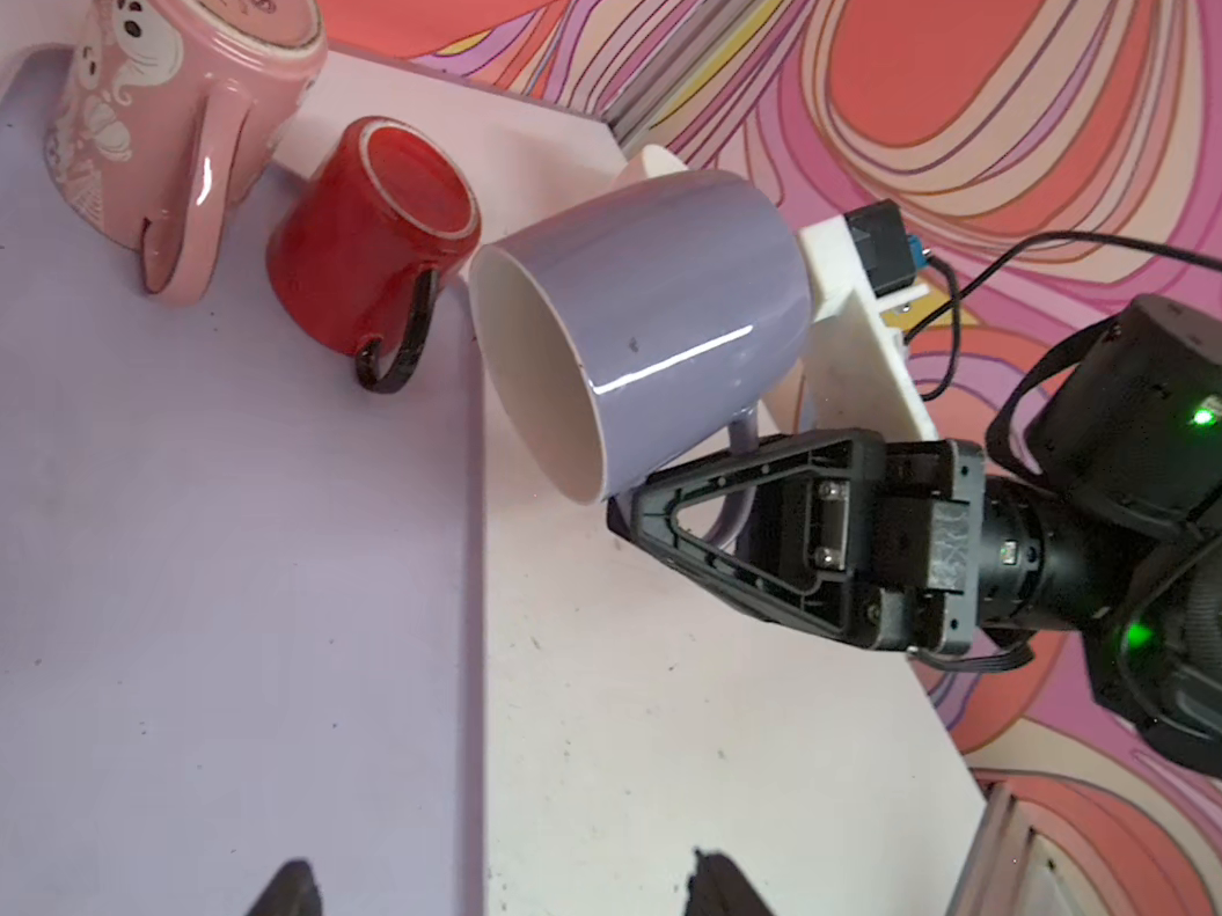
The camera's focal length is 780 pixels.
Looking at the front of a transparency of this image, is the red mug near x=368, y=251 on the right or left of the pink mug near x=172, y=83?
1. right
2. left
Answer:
1
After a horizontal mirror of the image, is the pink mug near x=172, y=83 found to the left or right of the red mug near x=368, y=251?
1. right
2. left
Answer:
1
